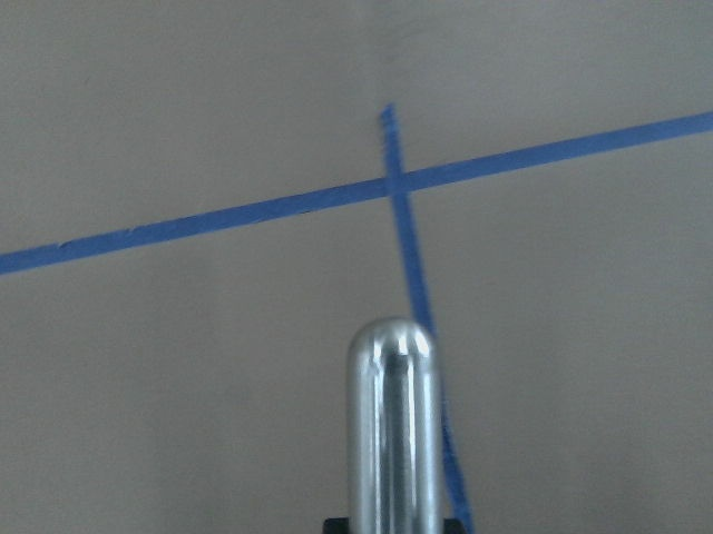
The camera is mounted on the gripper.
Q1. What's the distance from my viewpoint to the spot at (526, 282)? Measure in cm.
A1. 28.4 cm.

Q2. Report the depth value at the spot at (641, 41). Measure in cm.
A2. 29.6 cm.

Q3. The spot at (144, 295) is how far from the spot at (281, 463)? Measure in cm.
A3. 11.8 cm.

